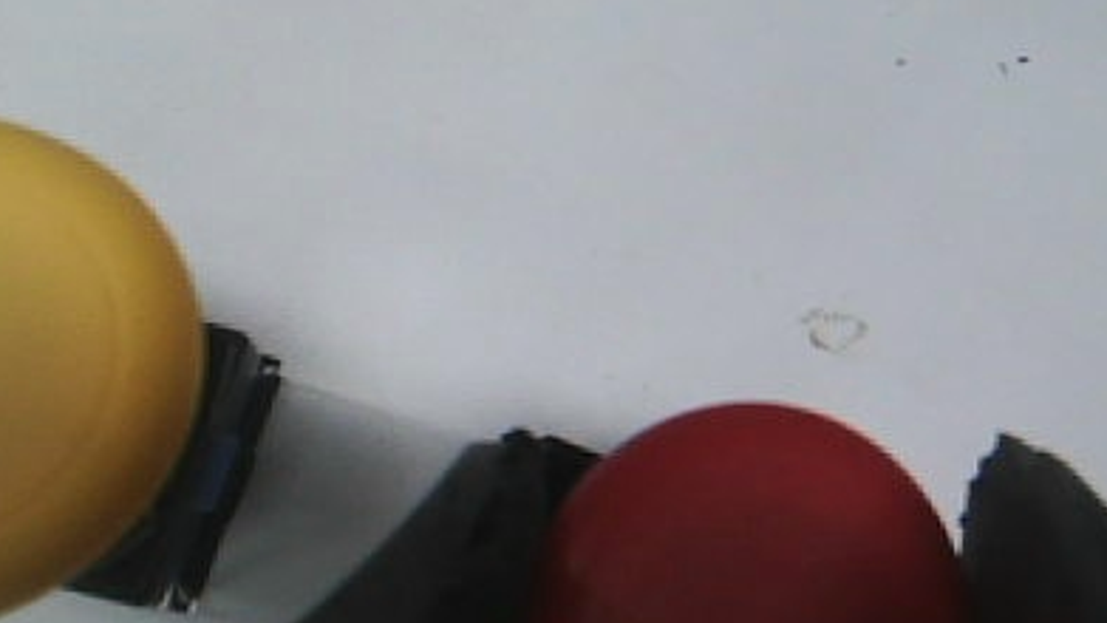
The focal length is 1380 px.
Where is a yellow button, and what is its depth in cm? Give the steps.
Pixel: (24, 295)
Edge pixels: (26, 131), (26, 598)
Size in pixels = 598 − 131 = 467 px
Actual size ≈ 3.5 cm
Distance from the camera = focal length × actual size / size in pixels = 1380 × 3.5 / 467 = 10.3 cm
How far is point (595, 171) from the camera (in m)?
0.19
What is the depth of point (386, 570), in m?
0.10
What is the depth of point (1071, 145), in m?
0.21
